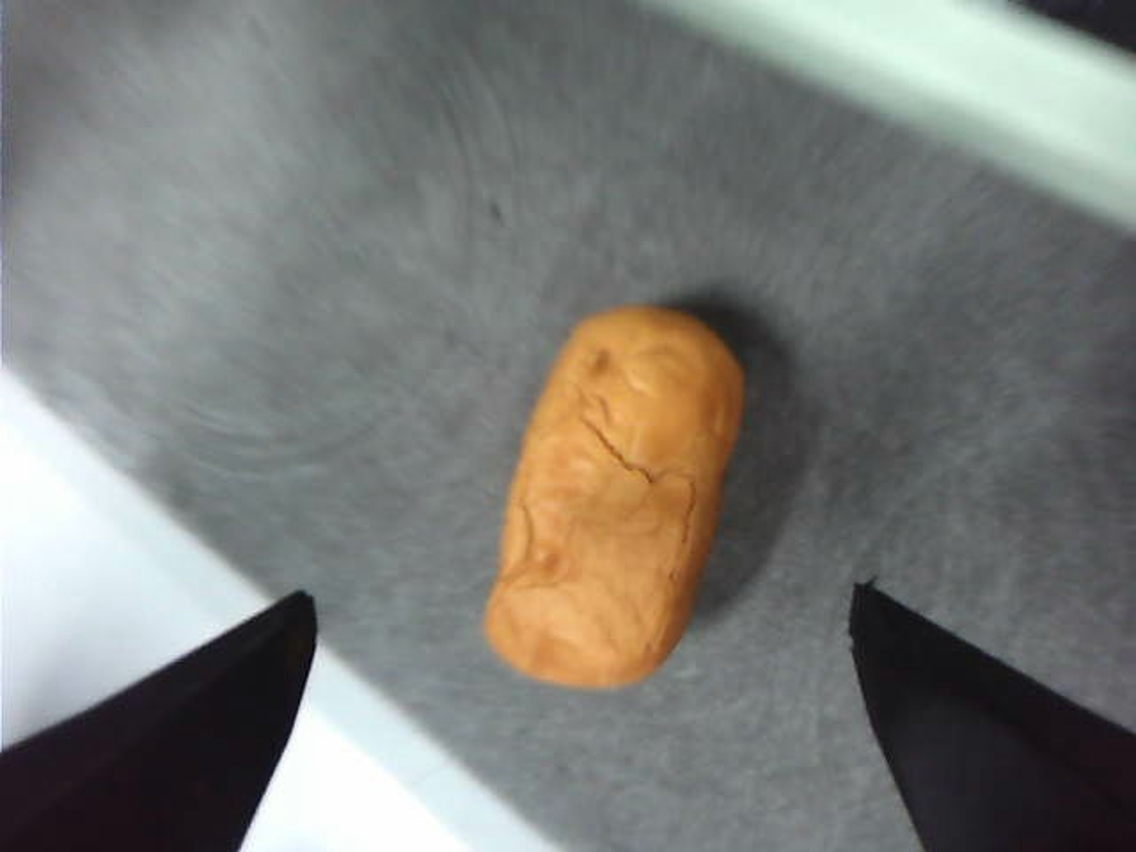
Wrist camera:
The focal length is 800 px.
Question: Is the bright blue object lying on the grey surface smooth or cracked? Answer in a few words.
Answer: It's cracked, but orange, not blue.

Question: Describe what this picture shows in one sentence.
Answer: A rounded, oblong orange-brown object with cracks and wrinkles lies on a scuffed grey surface, with pale edges at two sides and two dark gripper fingers at the bottom corners.

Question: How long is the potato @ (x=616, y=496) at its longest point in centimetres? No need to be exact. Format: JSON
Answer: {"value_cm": 9}

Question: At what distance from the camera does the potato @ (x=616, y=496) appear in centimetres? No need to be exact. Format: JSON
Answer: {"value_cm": 17}

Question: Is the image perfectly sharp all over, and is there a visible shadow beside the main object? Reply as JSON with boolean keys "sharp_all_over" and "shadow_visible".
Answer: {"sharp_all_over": false, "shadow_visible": true}

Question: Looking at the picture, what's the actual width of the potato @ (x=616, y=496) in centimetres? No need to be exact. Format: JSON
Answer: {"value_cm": 5}

